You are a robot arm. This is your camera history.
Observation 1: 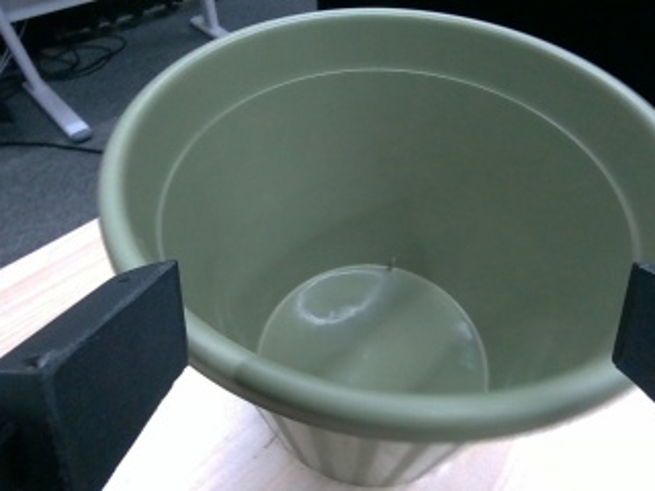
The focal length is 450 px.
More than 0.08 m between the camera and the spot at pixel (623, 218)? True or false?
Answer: true
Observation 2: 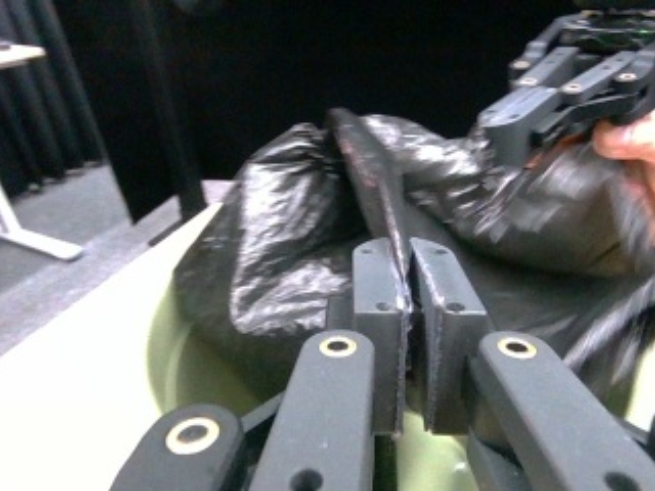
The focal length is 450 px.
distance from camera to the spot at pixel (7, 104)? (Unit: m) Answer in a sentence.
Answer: The distance from the camera to the spot at pixel (7, 104) is 2.068 m.
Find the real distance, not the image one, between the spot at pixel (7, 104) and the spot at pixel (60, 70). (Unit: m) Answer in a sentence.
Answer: distance from the spot at pixel (7, 104) to the spot at pixel (60, 70) is roughly 0.293 m
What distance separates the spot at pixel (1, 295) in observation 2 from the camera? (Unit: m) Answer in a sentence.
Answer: From the lens, the spot at pixel (1, 295) in observation 2 is about 1.600 m away.
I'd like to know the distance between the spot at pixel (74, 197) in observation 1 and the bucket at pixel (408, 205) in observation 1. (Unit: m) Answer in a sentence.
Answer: The Euclidean distance from the spot at pixel (74, 197) in observation 1 to the bucket at pixel (408, 205) in observation 1 measures 1.390 m.
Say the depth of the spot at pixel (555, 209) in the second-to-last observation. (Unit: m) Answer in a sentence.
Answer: The spot at pixel (555, 209) in the second-to-last observation has a depth from the camera of 0.203 m.
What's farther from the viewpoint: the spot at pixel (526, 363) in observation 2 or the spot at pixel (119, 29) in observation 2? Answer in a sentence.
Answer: Comparing how far the spot at pixel (526, 363) in observation 2 and the spot at pixel (119, 29) in observation 2 are from the camera, the farther is the spot at pixel (119, 29) in observation 2.
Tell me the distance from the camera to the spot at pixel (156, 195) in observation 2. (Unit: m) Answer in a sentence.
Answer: The depth at the spot at pixel (156, 195) in observation 2 is 1.683 m.
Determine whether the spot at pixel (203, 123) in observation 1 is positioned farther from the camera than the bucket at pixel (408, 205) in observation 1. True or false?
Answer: false
